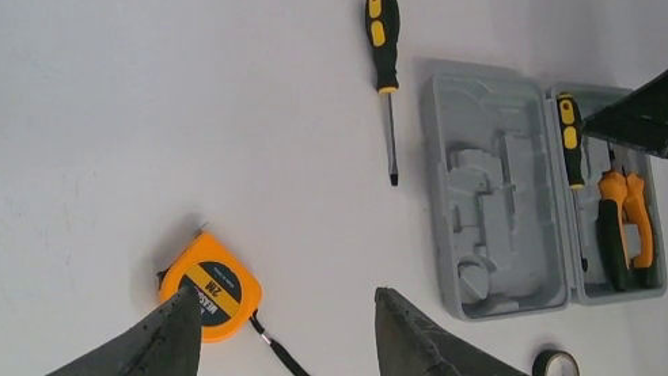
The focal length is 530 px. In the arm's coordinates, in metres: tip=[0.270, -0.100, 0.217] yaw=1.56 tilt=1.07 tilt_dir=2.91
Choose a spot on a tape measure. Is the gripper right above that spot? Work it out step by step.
Tape measure: at (207, 268)
Where the gripper would land: (170, 310)
Error right in the image ~ 0.019 m
Error up in the image ~ 0.026 m
Image right, in the arm's axes = (cos(yaw), sin(yaw)) = (cos(1.56), sin(1.56)) = (0.011, 1.000)
Image up, in the arm's axes = (-sin(yaw), cos(yaw)) = (-1.000, 0.011)
Move = error right * image right + error up * image up = 0.019 * (0.011, 1.000) + 0.026 * (-1.000, 0.011) = (-0.026, 0.019) m
New position = tip + move = (0.270, -0.100) + (-0.026, 0.019) = (0.244, -0.081) m
Distance to move = sqrt((-0.026)**2 + 0.019**2) = 0.032 m
Lined up (within 0.02 m)? 0.032 >= 0.02, so no
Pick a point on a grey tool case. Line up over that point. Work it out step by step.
Grey tool case: at (512, 227)
Where the gripper would land: (170, 310)
Error right in the image ~ 0.280 m
Error up in the image ~ 0.069 m
Image right, in the arm's axes = (cos(yaw), sin(yaw)) = (cos(1.56), sin(1.56)) = (0.011, 1.000)
Image up, in the arm's axes = (-sin(yaw), cos(yaw)) = (-1.000, 0.011)
Move = error right * image right + error up * image up = 0.280 * (0.011, 1.000) + 0.069 * (-1.000, 0.011) = (-0.066, 0.281) m
New position = tip + move = (0.270, -0.100) + (-0.066, 0.281) = (0.204, 0.181) m
Distance to move = sqrt((-0.066)**2 + 0.281**2) = 0.289 m
Lined up before the move (within 0.02 m)? 0.289 >= 0.02, so no
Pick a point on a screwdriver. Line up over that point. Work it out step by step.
Screwdriver: at (382, 7)
Where the gripper would land: (170, 310)
Error right in the image ~ 0.151 m
Error up in the image ~ 0.232 m
Image right, in the arm's axes = (cos(yaw), sin(yaw)) = (cos(1.56), sin(1.56)) = (0.011, 1.000)
Image up, in the arm's axes = (-sin(yaw), cos(yaw)) = (-1.000, 0.011)
Move = error right * image right + error up * image up = 0.151 * (0.011, 1.000) + 0.232 * (-1.000, 0.011) = (-0.230, 0.154) m
New position = tip + move = (0.270, -0.100) + (-0.230, 0.154) = (0.040, 0.054) m
Distance to move = sqrt((-0.230)**2 + 0.154**2) = 0.277 m
Lined up before the move (within 0.02 m)? 0.277 >= 0.02, so no
